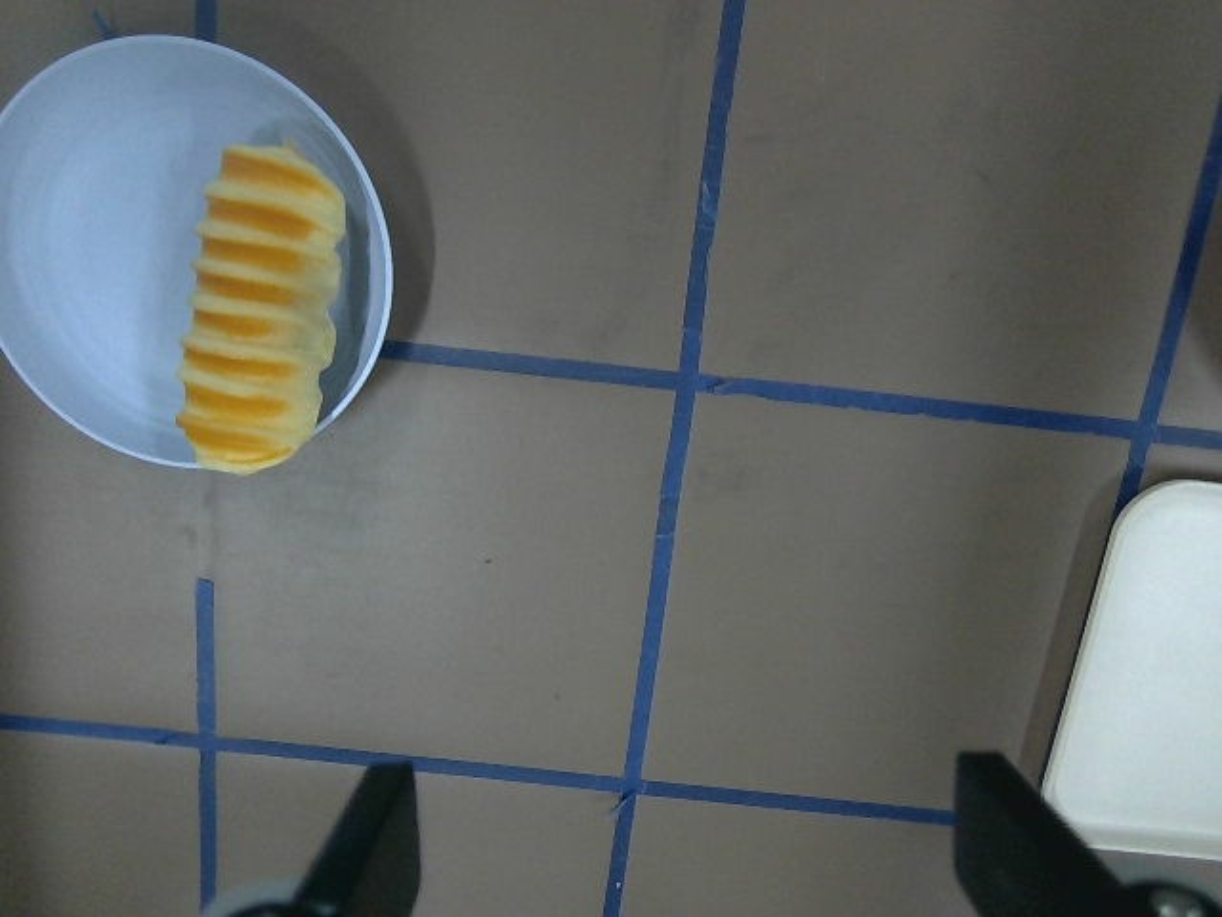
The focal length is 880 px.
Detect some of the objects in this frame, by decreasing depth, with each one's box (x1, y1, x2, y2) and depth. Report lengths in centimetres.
- white rectangular tray: [1044, 481, 1222, 860]; 50.2 cm
- white bowl: [0, 36, 391, 468]; 42.1 cm
- yellow crinkled bread: [178, 145, 346, 474]; 39.7 cm

